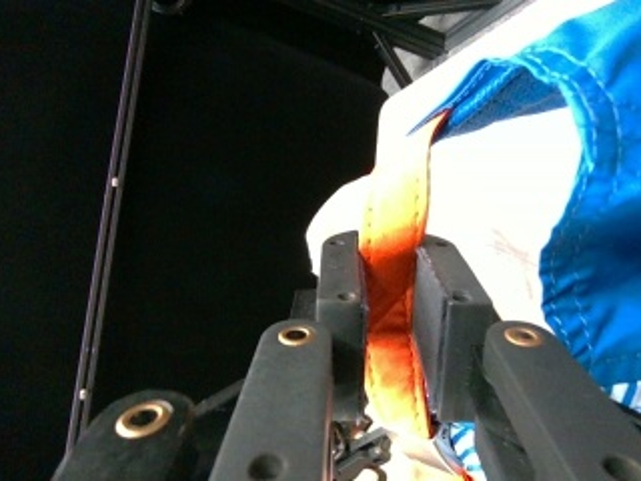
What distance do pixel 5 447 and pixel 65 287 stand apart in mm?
385

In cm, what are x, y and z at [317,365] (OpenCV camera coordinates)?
(0.0, 1.9, 6.6)

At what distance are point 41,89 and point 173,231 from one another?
46.1cm

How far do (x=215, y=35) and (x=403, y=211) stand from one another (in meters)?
1.373

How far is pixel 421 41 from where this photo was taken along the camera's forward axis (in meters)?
1.430

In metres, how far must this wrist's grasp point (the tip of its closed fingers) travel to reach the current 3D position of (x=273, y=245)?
1.252

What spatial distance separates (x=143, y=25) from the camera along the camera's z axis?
118.0 centimetres

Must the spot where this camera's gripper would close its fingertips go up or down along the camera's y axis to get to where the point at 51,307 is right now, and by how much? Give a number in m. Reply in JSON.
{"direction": "down", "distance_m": 0.158}

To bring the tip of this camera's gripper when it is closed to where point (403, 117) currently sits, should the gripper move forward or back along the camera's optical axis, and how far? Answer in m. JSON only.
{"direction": "forward", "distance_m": 0.544}

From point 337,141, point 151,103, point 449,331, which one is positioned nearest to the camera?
point 449,331

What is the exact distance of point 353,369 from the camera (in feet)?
0.265

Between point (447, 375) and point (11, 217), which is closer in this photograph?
point (447, 375)

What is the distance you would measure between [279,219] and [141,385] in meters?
0.598

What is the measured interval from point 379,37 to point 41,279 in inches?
48.19

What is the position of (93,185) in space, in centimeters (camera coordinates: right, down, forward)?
(-57.8, -14.1, 114.5)

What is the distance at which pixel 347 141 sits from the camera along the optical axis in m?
1.485

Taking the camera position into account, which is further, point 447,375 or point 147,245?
point 147,245

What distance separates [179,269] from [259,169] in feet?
1.245

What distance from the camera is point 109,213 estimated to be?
1155 mm

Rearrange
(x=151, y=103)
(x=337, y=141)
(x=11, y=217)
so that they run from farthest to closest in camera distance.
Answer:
(x=337, y=141) > (x=151, y=103) > (x=11, y=217)

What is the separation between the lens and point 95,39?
114.8 cm

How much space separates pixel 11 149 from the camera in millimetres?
1079

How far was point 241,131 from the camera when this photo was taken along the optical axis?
132.9 centimetres

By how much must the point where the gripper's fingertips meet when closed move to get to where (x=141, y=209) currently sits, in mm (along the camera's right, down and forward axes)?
(-494, -90, 1086)

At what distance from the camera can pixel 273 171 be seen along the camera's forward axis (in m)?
1.366

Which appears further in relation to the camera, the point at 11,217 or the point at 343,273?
the point at 11,217

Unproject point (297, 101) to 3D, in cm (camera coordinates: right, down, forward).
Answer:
(-7.2, -45.0, 141.4)
